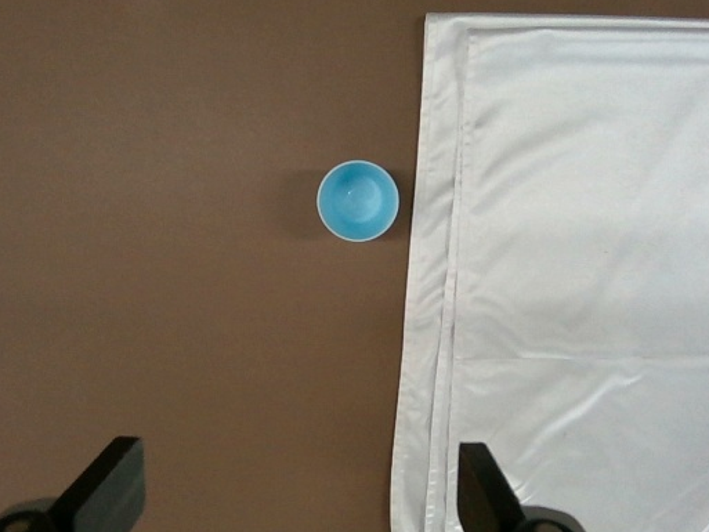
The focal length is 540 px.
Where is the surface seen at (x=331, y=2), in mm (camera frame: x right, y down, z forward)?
(-25, -278, 560)

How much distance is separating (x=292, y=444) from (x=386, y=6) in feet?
1.636

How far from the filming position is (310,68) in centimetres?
56.9

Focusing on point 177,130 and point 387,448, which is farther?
point 387,448

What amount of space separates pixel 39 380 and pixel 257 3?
49.9 centimetres

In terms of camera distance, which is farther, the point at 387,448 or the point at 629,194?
the point at 387,448

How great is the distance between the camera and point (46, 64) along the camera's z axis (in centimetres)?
56.9

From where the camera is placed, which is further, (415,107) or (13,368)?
(13,368)

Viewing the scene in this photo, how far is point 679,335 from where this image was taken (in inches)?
23.85

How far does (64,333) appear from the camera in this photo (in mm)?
611

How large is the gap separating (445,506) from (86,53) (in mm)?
656

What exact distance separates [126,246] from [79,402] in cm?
19.8

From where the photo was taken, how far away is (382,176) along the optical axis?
0.567 m

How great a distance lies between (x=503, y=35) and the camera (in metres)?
0.559

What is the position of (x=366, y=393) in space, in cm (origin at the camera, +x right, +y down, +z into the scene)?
(1.4, 14.6, 61.9)

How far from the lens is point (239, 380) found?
0.617m

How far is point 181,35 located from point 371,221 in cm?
28.6

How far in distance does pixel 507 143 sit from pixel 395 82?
136mm

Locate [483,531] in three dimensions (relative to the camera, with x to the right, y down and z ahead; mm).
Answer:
(30, 62, 126)

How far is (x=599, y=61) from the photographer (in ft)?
1.847

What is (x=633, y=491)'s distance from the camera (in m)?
0.632
